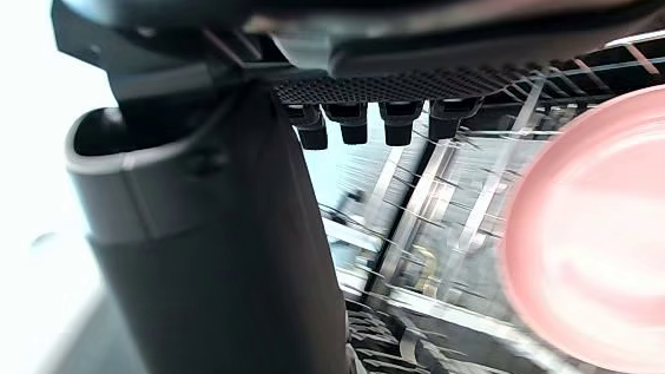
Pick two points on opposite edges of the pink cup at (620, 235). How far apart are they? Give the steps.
Real size ≈ 19.0 cm
Edge pixels: (620, 97), (620, 371)
Apparent size = 371 - 97 = 274 px
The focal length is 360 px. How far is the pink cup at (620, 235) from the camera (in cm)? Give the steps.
Depth = focal length × real size / apparent size = 360 × 19.0 / 274 = 25.0 cm
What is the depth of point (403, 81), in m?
0.07
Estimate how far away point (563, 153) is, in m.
0.29
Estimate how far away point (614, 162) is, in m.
0.28
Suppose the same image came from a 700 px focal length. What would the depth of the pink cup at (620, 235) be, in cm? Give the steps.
Depth = focal length × real size / apparent size = 700 × 19.0 / 274 = 48.5 cm
